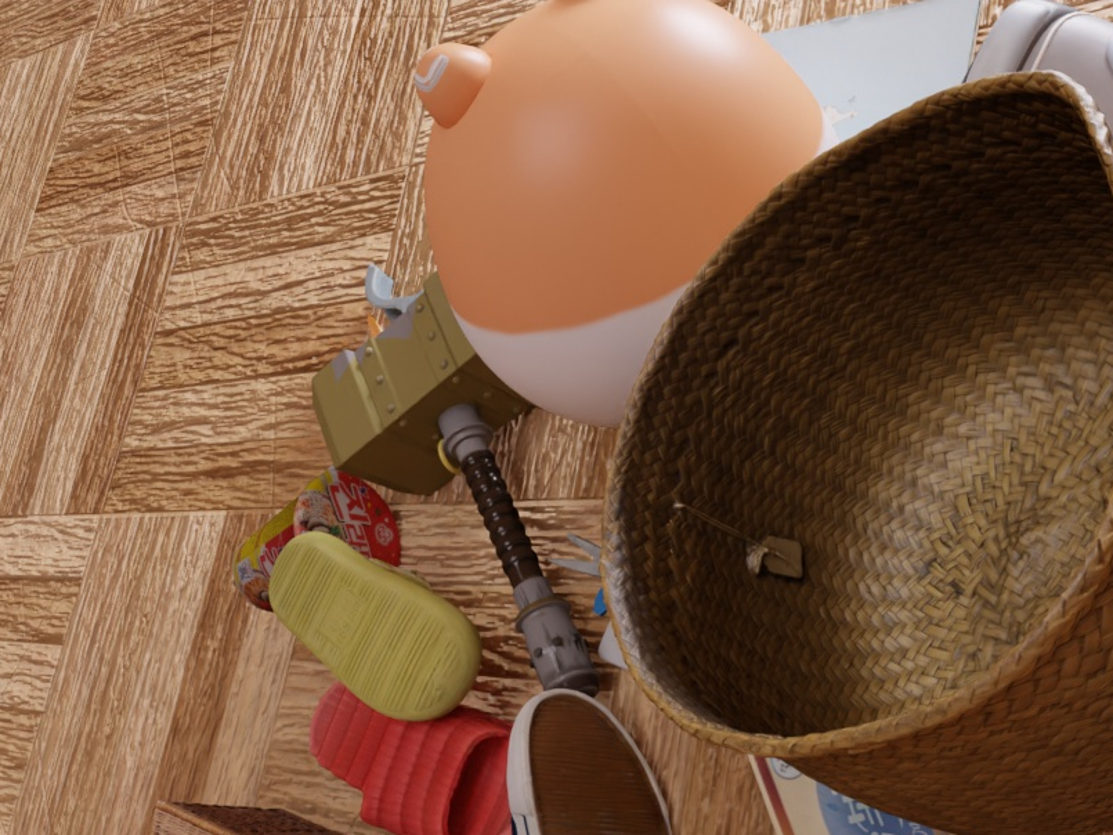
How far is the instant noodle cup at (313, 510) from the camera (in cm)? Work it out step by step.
Opposite edges: (234, 572), (395, 516)
Actual size across the line of sight ≈ 13.6 cm
Size in pixels = √((395 - 234)² + (572 - 516)²) = 170 px
Focal length ≈ 1270 px
Distance = focal length · actual size / size in pixels = 1270 · 13.6 / 170 = 101.6 cm
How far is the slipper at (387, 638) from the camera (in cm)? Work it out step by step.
Opposite edges: (278, 554), (464, 696)
Actual size across the line of sight ≈ 16.7 cm
Size in pixels = √((464 - 278)² + (696 - 554)²) = 234 px
Distance = focal length · actual size / size in pixels = 1270 · 16.7 / 234 = 90.6 cm
